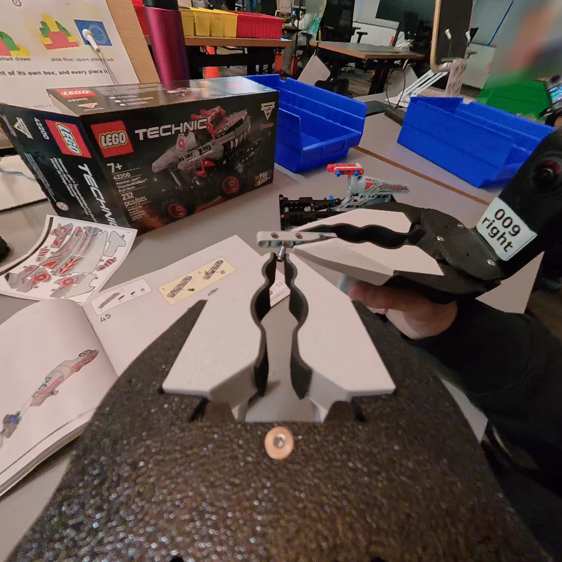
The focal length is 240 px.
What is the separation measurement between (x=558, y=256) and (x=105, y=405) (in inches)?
52.22

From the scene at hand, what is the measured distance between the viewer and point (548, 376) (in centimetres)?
18.3

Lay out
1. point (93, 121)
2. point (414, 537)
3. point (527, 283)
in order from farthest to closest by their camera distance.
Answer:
point (527, 283) > point (93, 121) > point (414, 537)

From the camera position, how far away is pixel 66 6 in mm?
277

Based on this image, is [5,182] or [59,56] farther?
[5,182]

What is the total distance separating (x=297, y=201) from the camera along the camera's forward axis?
37.8 cm

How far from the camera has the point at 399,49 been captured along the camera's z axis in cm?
312.4

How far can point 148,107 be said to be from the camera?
24.8 centimetres

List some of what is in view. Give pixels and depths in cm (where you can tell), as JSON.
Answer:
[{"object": "small pin", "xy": [281, 253]}, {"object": "booklet", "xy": [146, 307], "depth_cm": 24.8}]

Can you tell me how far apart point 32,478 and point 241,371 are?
0.690 feet

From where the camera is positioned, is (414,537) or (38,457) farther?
(38,457)

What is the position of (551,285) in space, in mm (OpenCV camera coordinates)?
(1491, 27, 1299)

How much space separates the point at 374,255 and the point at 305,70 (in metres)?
3.601

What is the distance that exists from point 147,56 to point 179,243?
0.905ft

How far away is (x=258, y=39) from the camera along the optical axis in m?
1.626

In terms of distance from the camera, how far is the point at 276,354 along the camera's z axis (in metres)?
0.233

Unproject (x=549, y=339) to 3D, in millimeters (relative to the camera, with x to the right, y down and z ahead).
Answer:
(220, 48, 193)

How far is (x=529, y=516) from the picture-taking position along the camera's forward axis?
18.2 centimetres
